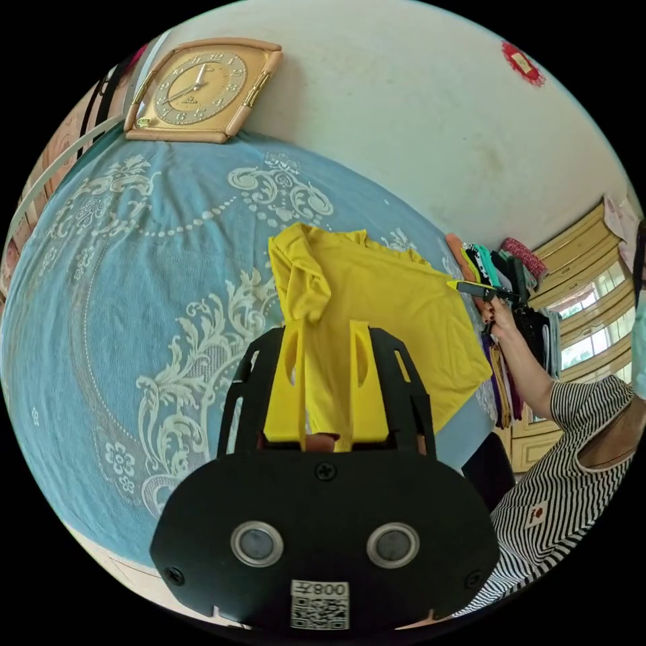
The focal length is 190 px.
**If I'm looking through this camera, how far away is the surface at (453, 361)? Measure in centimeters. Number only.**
42.6

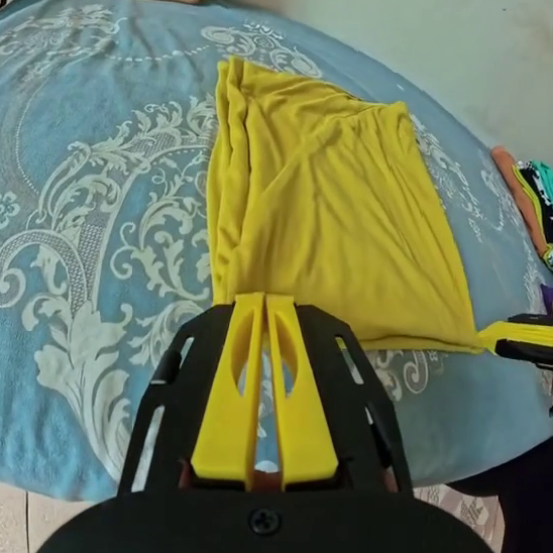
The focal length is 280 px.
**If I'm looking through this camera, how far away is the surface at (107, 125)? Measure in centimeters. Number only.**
25.5

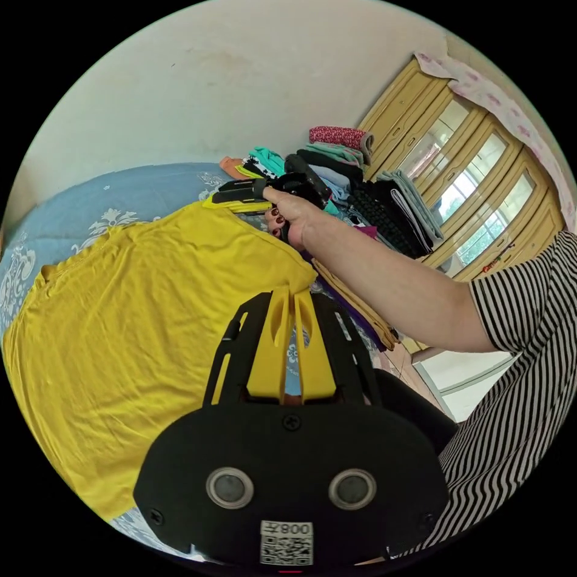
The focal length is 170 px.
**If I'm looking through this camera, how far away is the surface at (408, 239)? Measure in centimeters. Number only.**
62.3

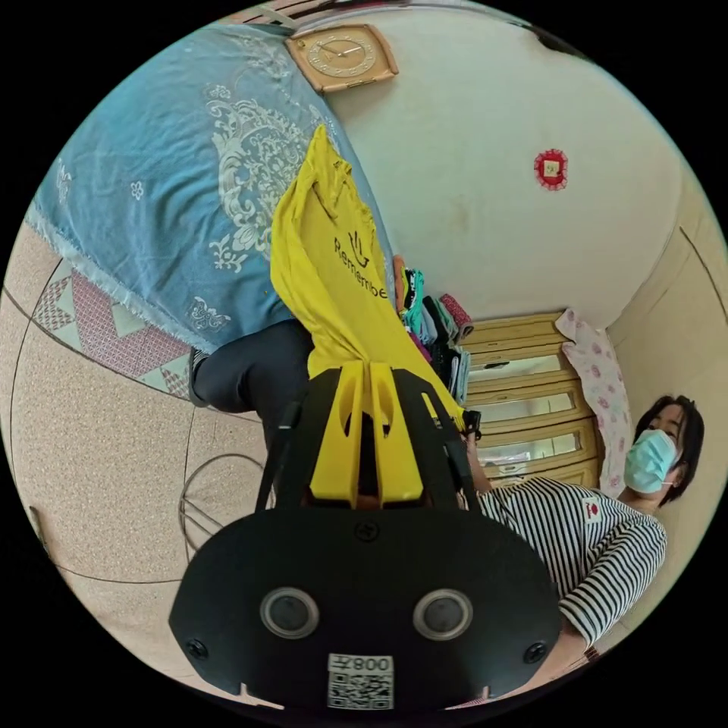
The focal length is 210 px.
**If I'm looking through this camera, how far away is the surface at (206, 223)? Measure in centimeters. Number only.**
17.9

